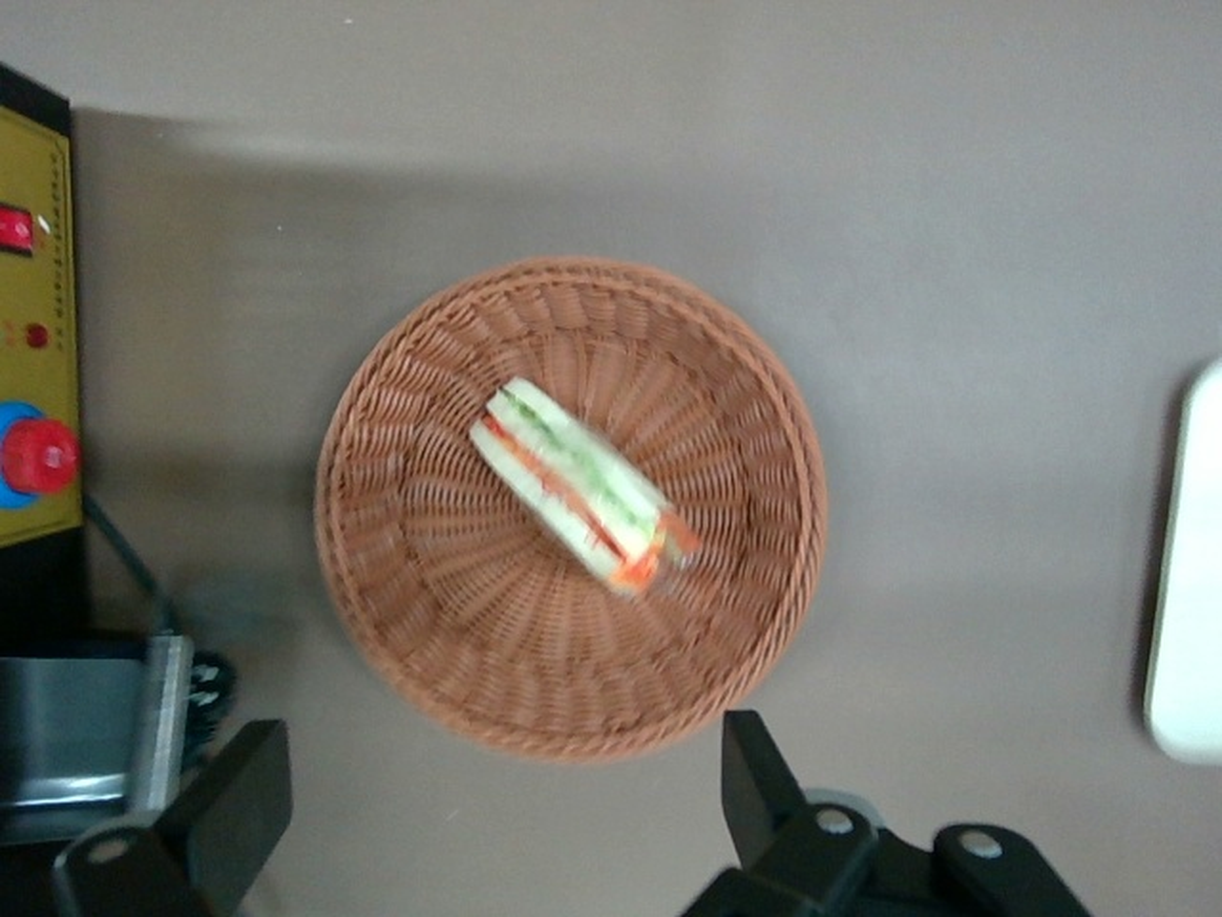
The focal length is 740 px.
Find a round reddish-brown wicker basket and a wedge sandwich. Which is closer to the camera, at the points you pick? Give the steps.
Round reddish-brown wicker basket: at (419, 631), depth ≈ 45.9 cm
Wedge sandwich: at (579, 486), depth ≈ 37.4 cm
Comparison: 37.4 < 45.9
Closer: wedge sandwich
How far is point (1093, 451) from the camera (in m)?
0.484
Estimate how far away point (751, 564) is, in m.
0.463
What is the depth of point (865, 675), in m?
0.498
